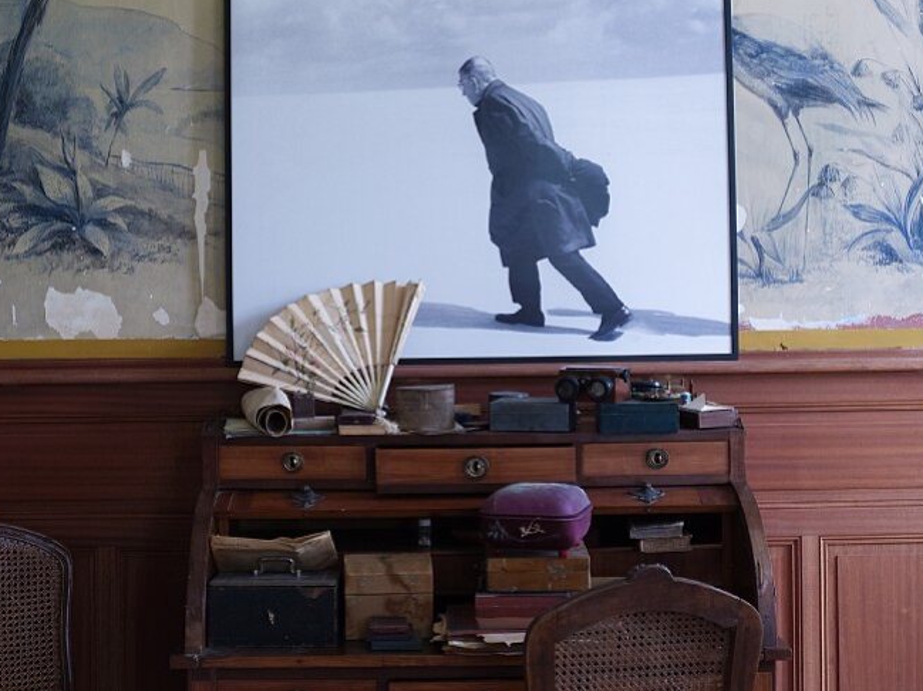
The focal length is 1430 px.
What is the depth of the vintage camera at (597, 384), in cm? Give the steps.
Opposite edges: (554, 386), (631, 386)
Physical size: about 18.2 cm
Apparent size = 631 - 554 = 77 px
Distance from the camera = focal length * physical size / apparent size = 1430 * 18.2 / 77 = 338.0 cm
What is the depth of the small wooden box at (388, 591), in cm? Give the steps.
Opposite edges: (343, 596), (434, 596)
Physical size: about 20.6 cm
Apparent size = 434 - 343 = 91 px
Distance from the camera = focal length * physical size / apparent size = 1430 * 20.6 / 91 = 323.7 cm
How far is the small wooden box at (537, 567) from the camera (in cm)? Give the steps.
Opposite edges: (484, 578), (590, 568)
Physical size: about 23.5 cm
Apparent size = sqrt((590 - 484)^2 + (578 - 568)^2) = 106 px
Distance from the camera = focal length * physical size / apparent size = 1430 * 23.5 / 106 = 317.0 cm
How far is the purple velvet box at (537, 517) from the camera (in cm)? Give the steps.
Opposite edges: (482, 517), (592, 517)
Physical size: about 24.0 cm
Apparent size = 592 - 482 = 110 px
Distance from the camera = focal length * physical size / apparent size = 1430 * 24.0 / 110 = 312.0 cm
